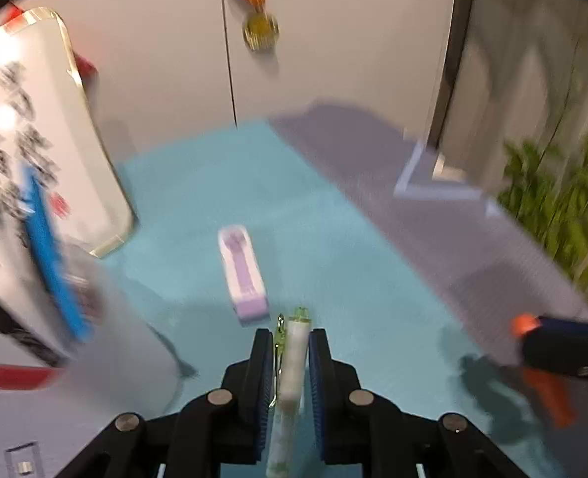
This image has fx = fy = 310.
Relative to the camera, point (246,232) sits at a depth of 22.6 cm.
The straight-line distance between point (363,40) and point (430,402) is 63.4 cm.
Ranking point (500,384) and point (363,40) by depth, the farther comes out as point (363,40).
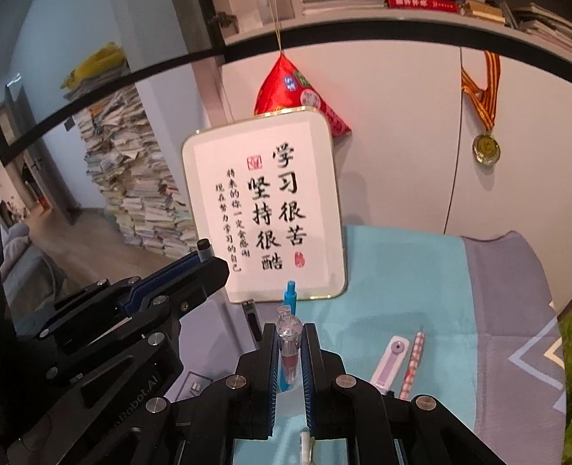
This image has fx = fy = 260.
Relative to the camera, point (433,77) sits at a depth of 36.3 cm.
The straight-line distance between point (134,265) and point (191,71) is 124.2 cm.
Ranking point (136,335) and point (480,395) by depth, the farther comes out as point (480,395).
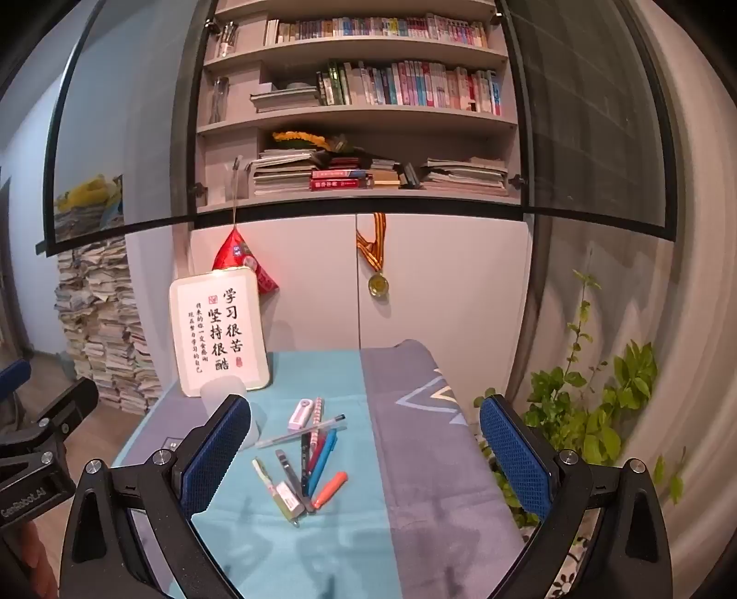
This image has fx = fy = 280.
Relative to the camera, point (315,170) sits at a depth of 73.1 cm.
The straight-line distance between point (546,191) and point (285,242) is 79.7 cm.
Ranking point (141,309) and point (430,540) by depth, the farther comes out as point (141,309).
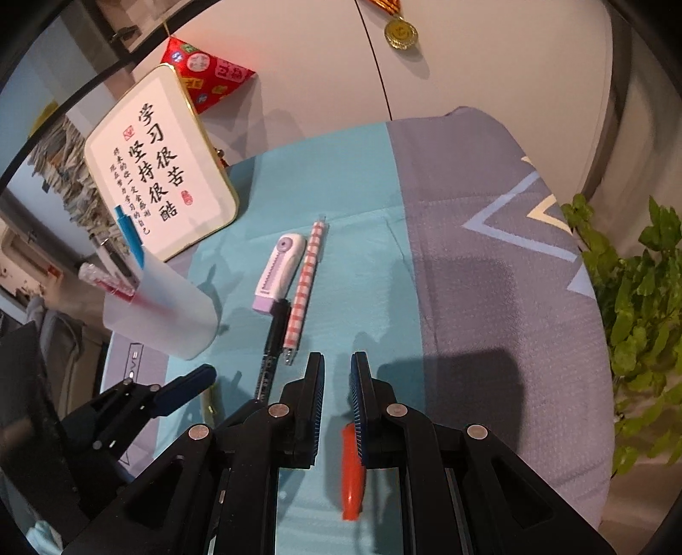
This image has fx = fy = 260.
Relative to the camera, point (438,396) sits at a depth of 14.9 cm.
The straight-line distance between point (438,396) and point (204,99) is 57.0 cm.
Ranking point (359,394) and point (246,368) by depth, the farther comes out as point (246,368).
